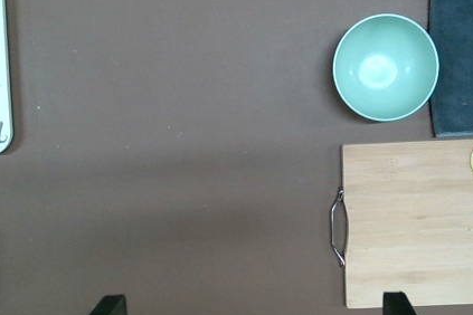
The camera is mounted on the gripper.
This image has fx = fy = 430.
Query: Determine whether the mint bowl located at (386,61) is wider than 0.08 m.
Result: yes
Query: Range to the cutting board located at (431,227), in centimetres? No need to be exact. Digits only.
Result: 60
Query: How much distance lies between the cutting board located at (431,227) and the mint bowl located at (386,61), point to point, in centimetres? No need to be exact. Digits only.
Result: 24
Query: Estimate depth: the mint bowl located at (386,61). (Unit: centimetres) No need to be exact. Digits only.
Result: 58
